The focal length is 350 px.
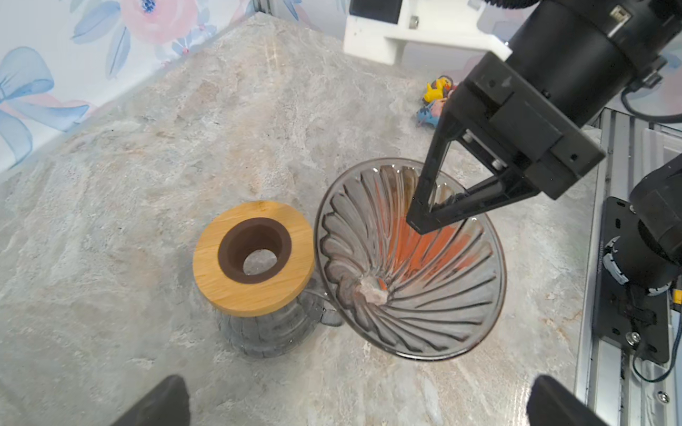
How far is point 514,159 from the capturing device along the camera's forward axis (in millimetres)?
166

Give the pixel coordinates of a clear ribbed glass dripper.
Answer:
[411, 283]

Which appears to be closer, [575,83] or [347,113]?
[575,83]

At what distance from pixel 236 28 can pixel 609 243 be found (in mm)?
731

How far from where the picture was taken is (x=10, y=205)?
47.1 cm

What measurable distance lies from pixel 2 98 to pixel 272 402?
20.21 inches

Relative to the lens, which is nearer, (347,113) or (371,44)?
(371,44)

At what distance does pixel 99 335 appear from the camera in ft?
1.247

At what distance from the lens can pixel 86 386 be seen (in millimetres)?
354

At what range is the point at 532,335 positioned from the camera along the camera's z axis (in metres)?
0.373

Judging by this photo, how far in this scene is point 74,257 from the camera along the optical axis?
16.88 inches

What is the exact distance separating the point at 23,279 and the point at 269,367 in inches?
11.51

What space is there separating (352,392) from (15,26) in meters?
0.590

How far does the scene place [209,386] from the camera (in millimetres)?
352

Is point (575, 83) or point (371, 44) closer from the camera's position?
point (575, 83)

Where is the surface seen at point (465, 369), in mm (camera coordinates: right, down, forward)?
(125, 145, 355)

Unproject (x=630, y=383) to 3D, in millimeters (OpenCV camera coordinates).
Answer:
(289, 157, 344)

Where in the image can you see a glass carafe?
(272, 331)

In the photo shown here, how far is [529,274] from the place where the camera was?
41.1cm
